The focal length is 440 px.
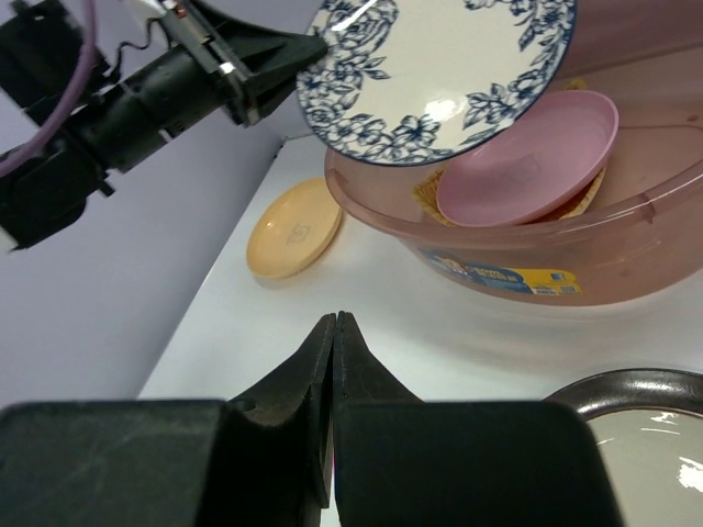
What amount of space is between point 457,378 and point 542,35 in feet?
0.964

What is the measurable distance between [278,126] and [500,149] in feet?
2.002

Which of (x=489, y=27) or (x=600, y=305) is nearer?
(x=489, y=27)

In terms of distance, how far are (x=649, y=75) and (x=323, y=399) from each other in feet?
1.817

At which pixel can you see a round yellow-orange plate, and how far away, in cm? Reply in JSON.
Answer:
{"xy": [292, 227], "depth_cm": 72.9}

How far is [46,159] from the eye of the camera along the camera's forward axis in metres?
0.305

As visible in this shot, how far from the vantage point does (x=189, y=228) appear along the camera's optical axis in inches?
33.97

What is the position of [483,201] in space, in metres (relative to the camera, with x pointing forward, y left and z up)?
(0.463, -0.139, 0.070)

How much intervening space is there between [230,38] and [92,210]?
0.525 m

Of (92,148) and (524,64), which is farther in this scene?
(92,148)

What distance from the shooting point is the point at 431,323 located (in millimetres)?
470

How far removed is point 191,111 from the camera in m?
0.345

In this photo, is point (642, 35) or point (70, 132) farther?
point (642, 35)

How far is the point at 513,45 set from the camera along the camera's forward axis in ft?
0.954

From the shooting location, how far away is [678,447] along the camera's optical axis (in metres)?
0.294

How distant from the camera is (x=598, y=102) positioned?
42.3 centimetres

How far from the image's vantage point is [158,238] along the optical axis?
0.819 meters

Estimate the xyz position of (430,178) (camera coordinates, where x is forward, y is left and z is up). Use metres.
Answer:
(0.542, -0.095, 0.110)
